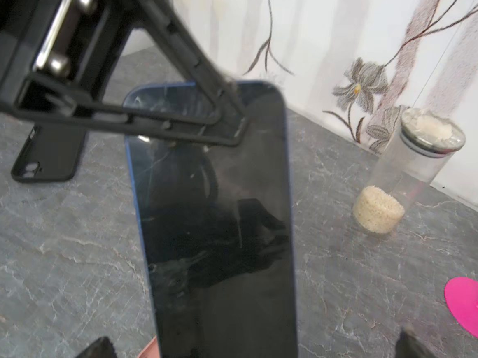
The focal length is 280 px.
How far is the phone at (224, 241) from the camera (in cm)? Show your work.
Physical size ≈ 7.2 cm
Edge pixels: (144, 254), (291, 232)
Size in pixels = √((291 − 144)² + (254 − 232)²) = 149 px
Depth = focal length × physical size / size in pixels = 280 × 7.2 / 149 = 13.5 cm
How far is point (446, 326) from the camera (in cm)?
32.7
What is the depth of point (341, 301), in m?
0.33
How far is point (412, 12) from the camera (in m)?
0.42
